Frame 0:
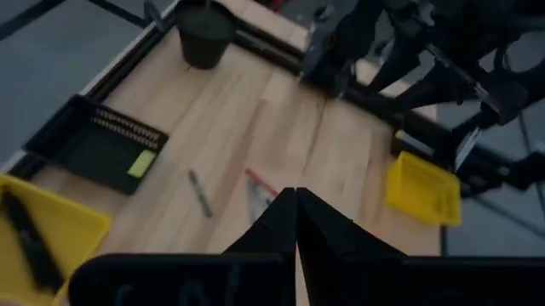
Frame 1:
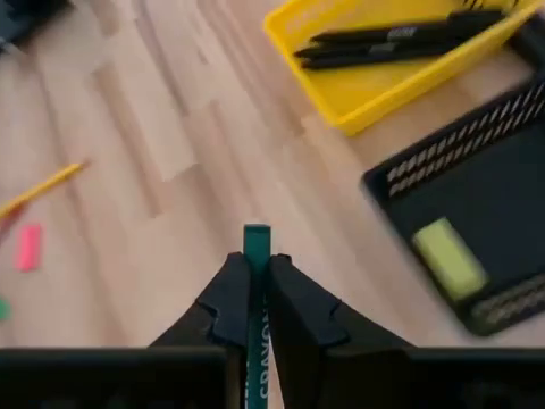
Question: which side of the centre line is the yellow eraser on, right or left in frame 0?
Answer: Left

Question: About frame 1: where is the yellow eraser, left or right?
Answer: Right

